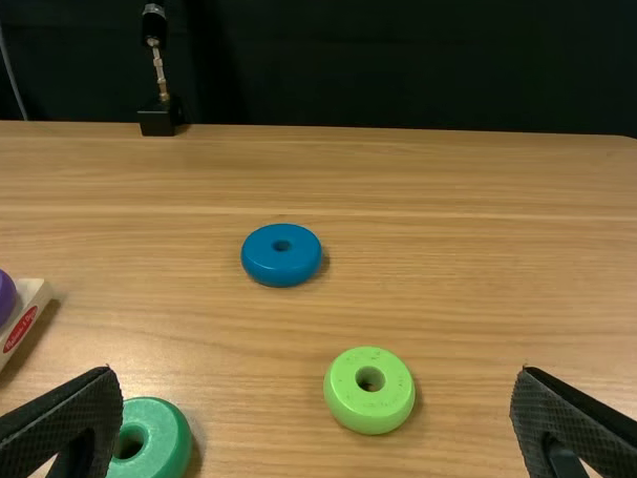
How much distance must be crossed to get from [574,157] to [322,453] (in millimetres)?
522

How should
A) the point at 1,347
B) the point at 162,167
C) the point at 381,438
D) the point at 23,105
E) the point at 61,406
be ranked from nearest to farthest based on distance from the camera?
the point at 61,406
the point at 381,438
the point at 1,347
the point at 162,167
the point at 23,105

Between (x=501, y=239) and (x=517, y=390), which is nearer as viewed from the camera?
(x=517, y=390)

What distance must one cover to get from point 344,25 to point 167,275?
0.51 m

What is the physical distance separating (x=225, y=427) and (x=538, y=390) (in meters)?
0.20

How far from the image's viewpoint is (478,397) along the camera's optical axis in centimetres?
25.3

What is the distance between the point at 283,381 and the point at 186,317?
0.303ft

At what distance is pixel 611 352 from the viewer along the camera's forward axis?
0.934 feet

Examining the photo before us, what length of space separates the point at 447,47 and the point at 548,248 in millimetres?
426

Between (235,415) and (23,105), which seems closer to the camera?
(235,415)

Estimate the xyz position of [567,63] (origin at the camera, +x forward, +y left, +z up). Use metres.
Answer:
(0.671, -0.411, 0.290)

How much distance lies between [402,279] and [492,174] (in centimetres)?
24.0

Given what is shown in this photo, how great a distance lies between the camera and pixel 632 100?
0.70 metres

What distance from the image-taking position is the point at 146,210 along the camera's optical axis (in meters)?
0.42

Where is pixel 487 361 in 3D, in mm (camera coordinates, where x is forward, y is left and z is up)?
(275, -114, -83)

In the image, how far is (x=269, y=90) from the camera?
0.71 meters

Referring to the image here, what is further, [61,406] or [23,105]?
[23,105]

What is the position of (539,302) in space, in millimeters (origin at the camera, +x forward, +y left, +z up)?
(323, -176, -50)

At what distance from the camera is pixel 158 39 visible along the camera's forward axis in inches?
21.39

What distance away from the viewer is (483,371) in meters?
0.27

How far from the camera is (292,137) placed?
1.880 ft

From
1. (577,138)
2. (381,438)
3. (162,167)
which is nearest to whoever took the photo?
(381,438)

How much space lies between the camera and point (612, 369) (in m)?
0.27
